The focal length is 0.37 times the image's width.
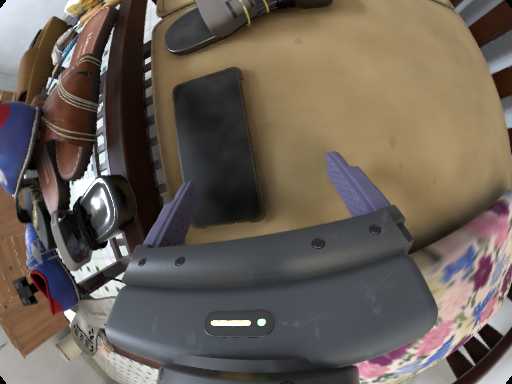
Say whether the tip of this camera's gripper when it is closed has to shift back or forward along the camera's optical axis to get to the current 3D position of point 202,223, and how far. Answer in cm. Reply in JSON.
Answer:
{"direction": "forward", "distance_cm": 3.2}

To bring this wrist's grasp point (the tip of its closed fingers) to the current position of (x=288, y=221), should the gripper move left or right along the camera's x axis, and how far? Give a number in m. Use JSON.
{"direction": "right", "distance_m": 0.030}

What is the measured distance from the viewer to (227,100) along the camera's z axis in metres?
0.17

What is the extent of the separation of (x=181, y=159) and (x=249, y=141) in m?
0.07

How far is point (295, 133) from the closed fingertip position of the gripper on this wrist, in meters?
0.06

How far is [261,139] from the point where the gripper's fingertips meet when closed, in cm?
4.7

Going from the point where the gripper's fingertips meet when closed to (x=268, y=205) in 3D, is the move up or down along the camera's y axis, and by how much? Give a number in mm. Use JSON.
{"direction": "down", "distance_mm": 25}

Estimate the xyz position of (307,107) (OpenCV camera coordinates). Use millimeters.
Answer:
(51, -83, 170)

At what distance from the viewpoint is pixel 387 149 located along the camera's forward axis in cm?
16.2

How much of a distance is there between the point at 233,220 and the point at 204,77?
0.15 m

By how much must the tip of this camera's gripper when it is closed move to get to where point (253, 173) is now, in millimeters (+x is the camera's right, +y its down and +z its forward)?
(-5, -5, 20)

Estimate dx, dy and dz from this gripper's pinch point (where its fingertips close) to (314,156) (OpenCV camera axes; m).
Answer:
(0.054, -0.022, 0.022)

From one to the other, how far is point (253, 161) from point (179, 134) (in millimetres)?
82

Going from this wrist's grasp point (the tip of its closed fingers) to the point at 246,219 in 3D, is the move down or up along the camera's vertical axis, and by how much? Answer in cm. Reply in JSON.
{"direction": "down", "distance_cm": 3.8}

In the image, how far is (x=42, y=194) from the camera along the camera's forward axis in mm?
184

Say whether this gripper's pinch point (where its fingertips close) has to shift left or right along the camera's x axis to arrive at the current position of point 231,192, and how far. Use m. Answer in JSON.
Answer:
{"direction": "left", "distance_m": 0.025}

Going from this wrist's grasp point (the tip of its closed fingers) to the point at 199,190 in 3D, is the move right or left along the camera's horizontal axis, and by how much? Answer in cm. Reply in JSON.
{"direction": "left", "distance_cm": 5.8}

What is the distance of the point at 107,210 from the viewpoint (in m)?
0.14

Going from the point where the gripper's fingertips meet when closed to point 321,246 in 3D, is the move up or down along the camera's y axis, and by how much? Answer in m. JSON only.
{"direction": "down", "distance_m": 0.030}

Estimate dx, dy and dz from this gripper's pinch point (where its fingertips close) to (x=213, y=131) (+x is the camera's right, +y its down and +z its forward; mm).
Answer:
(-43, -46, 21)
